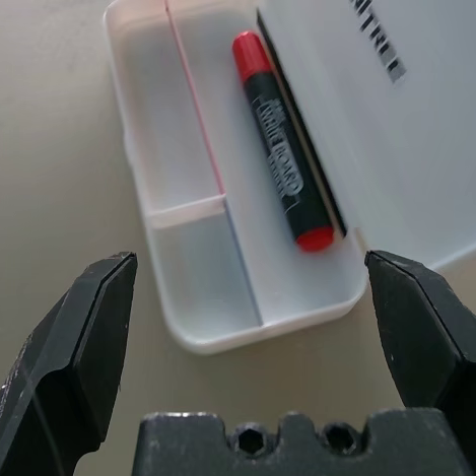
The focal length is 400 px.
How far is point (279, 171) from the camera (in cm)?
18.6
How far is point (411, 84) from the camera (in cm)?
13.7
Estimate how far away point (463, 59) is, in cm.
11.5
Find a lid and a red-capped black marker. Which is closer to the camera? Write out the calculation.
Lid: pixel (425, 109), depth ≈ 13.2 cm
Red-capped black marker: pixel (306, 213), depth ≈ 17.6 cm
Depths: 13.2 < 17.6
Closer to the camera: lid
